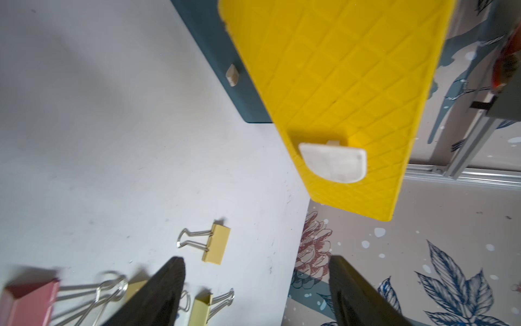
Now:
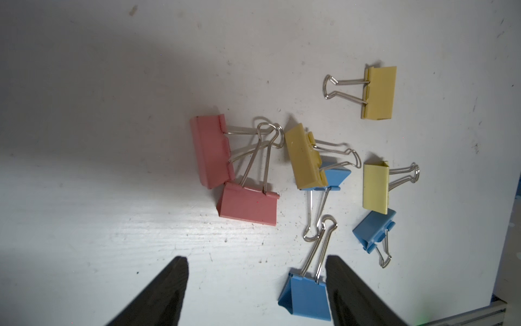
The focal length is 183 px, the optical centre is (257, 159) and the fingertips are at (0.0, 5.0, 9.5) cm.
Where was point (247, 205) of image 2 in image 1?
out of view
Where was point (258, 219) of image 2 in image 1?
out of view
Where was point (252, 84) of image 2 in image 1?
[110, 241]
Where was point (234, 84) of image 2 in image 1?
[89, 241]
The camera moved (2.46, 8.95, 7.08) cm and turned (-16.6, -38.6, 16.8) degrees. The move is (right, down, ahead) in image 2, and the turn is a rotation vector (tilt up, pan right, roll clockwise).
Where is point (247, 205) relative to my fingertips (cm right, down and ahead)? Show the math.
Match in image 1: out of view, so can't triangulate
Depth: about 15.3 cm
Right of the camera: about -0.8 cm
Down from the camera: about 3.7 cm
From the fingertips = (right, down, depth) - fingertips = (-0.8, 3.7, 15.3) - (0.0, 5.0, 9.5) = (-0.8, -1.3, 5.8) cm
Between the fingers? no
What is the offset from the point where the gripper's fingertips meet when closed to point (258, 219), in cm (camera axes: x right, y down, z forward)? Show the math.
Match in image 1: out of view, so can't triangulate
Depth: about 15.5 cm
Right of the camera: about 0.1 cm
Down from the camera: about 4.7 cm
From the fingertips = (right, down, depth) - fingertips = (0.1, 4.7, 15.5) - (0.0, 5.0, 9.5) = (0.1, -0.3, 6.0) cm
Between the fingers? no
